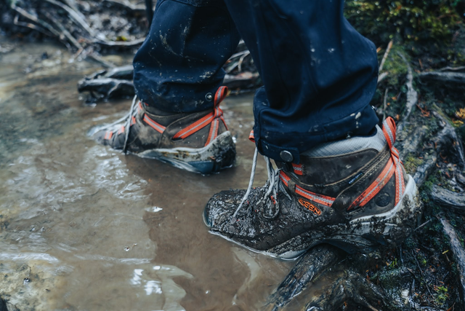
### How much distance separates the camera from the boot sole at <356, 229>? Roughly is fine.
about 60 cm

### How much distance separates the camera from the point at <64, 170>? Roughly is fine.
about 85 cm

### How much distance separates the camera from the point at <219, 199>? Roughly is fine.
about 75 cm

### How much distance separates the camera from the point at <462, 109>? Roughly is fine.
about 89 cm

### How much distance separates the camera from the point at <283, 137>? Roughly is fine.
about 57 cm

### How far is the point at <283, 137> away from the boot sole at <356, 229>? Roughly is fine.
about 17 cm

